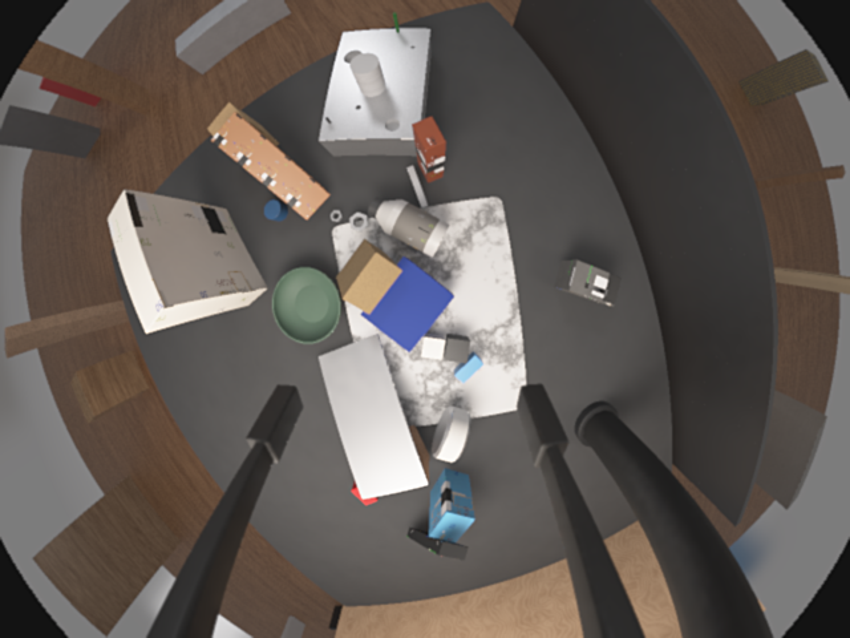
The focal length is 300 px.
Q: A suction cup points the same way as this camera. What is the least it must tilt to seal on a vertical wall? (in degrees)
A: 80°
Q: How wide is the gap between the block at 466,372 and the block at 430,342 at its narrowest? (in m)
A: 0.032 m
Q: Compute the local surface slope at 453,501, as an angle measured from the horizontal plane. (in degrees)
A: 90°
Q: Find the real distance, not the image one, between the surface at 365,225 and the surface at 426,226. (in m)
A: 0.098 m
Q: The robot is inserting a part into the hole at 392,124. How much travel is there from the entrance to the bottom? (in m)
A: 0.009 m
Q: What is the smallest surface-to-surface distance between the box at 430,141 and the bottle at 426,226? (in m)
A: 0.046 m
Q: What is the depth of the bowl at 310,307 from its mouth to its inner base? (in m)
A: 0.027 m
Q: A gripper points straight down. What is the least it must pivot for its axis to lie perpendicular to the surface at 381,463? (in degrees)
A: 25°
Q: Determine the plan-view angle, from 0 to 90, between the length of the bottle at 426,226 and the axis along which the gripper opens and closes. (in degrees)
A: 29°
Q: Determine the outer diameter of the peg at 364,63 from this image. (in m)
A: 0.038 m
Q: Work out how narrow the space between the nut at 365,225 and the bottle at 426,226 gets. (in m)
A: 0.008 m
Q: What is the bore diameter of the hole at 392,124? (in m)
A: 0.021 m
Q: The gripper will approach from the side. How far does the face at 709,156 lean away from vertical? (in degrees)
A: 0°
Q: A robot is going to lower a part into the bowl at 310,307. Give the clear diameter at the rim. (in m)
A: 0.112 m
